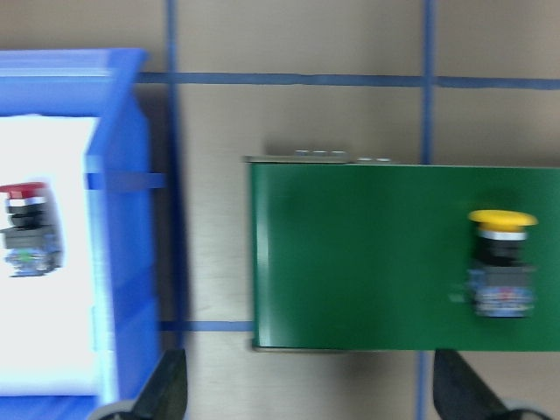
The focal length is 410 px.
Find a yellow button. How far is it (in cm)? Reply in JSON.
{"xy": [500, 263], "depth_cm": 31.0}
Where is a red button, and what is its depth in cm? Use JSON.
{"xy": [28, 231], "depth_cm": 35.0}
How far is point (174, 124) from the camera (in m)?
0.378
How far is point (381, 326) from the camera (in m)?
0.327
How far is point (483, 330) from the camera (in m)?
0.326
